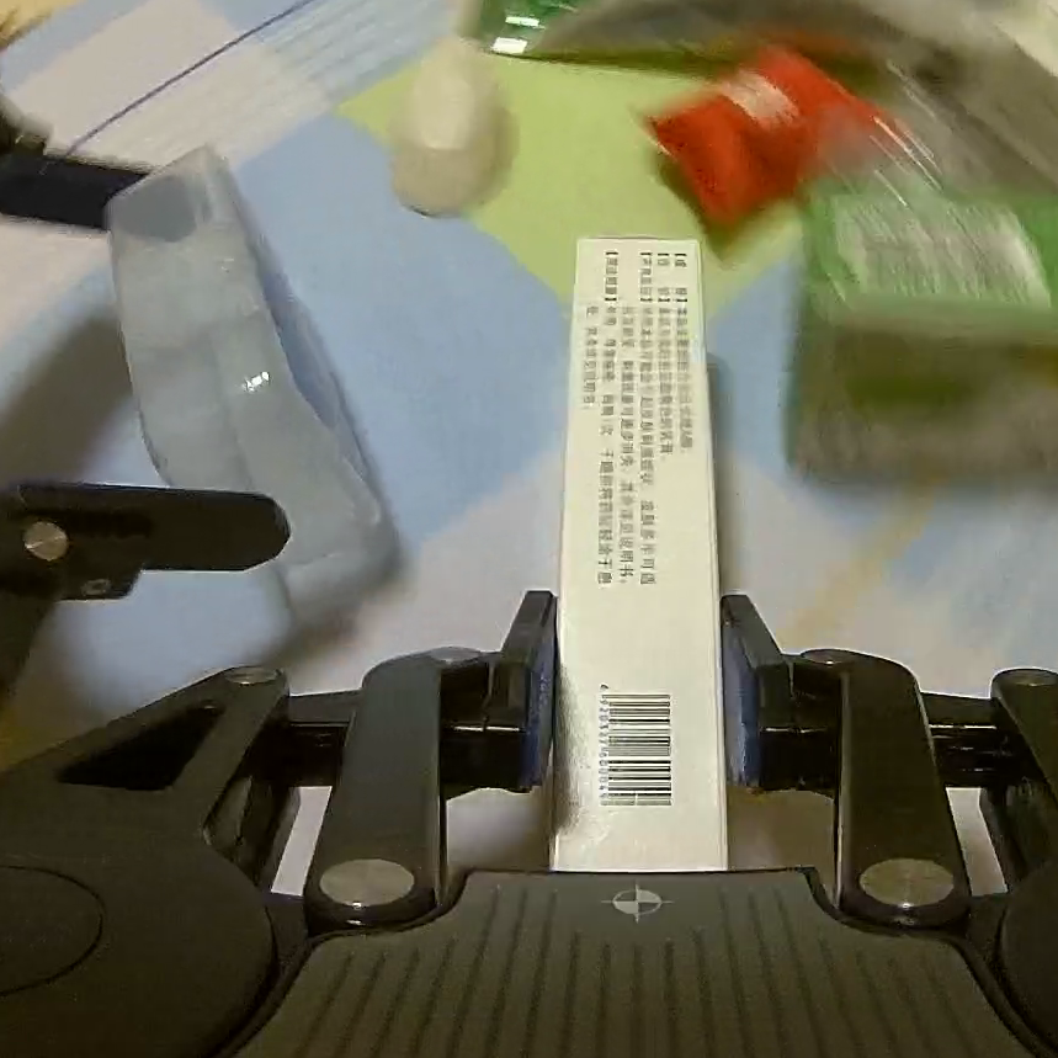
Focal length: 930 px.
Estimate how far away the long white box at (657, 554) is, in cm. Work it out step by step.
True span: about 2.2 cm
Edges: (559, 554), (718, 554)
Span in pixels = 718 - 559 = 159 px
Depth = focal length * true span / span in pixels = 930 * 2.2 / 159 = 12.9 cm
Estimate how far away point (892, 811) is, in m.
0.067
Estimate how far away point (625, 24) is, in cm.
26.7
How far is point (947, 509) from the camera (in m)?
0.188
